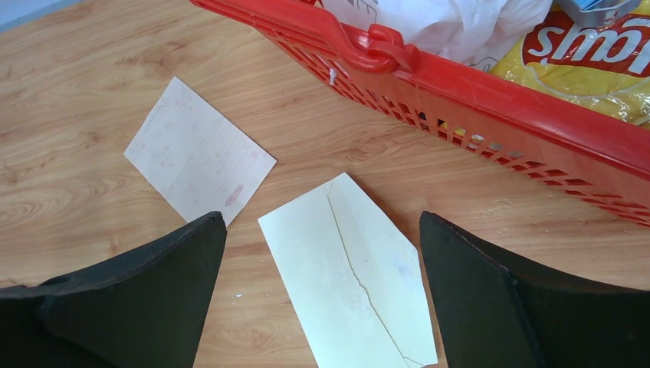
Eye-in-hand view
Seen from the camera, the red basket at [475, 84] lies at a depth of 12.6 cm.
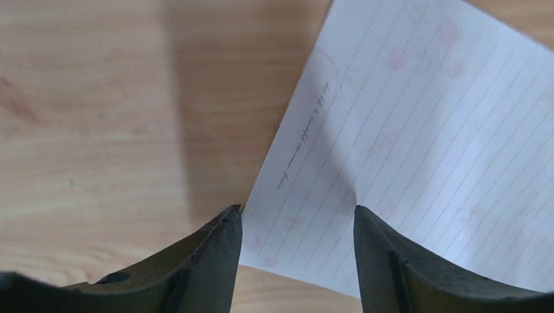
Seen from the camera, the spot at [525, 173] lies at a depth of 14.9 cm.
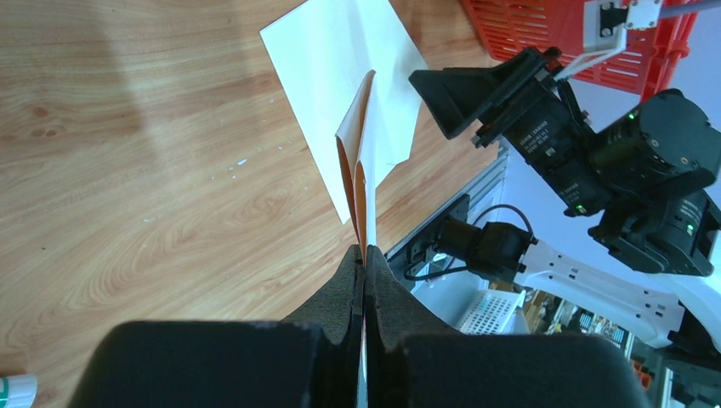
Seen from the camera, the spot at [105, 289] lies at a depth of 23.7 cm.
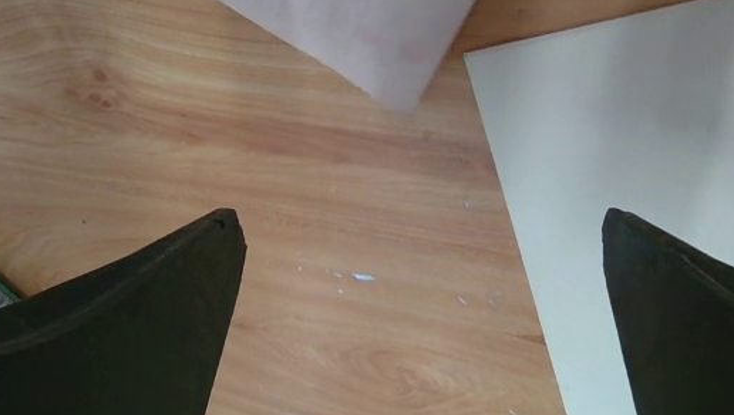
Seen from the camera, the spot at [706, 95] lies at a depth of 15.5 cm.
